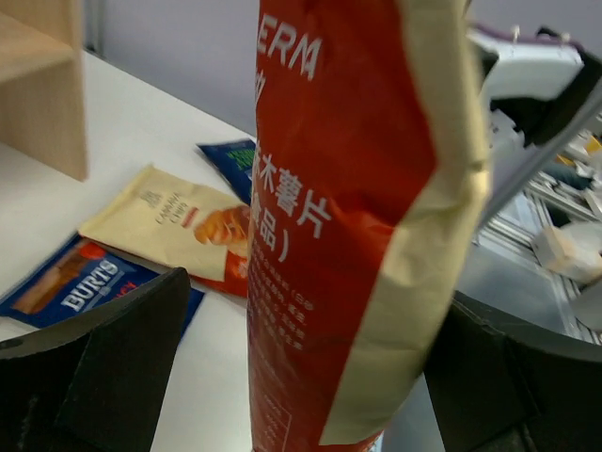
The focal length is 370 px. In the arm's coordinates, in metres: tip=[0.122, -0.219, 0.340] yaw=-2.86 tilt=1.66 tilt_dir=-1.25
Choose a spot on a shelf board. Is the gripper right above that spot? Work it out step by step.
Shelf board: at (28, 51)
Going straight down, the gripper lands: below the picture
Gap right in the picture ≈ -0.275 m
Gap up in the picture ≈ 0.323 m
Picture right, in the arm's axes = (cos(yaw), sin(yaw)) = (cos(-2.86), sin(-2.86)) = (-0.961, -0.278)
Picture up, in the arm's axes = (-sin(yaw), cos(yaw)) = (0.278, -0.961)
Move = gap right × picture right + gap up × picture up = -0.275 × (-0.961, -0.278) + 0.323 × (0.278, -0.961) = (0.354, -0.234) m
Target = tip + move = (0.122, -0.219) + (0.354, -0.234) = (0.476, -0.453) m
Length of the move = √(0.354² + (-0.234)²) = 0.424 m
Lined up (within 0.02 m)? 0.424 ≥ 0.02, so no
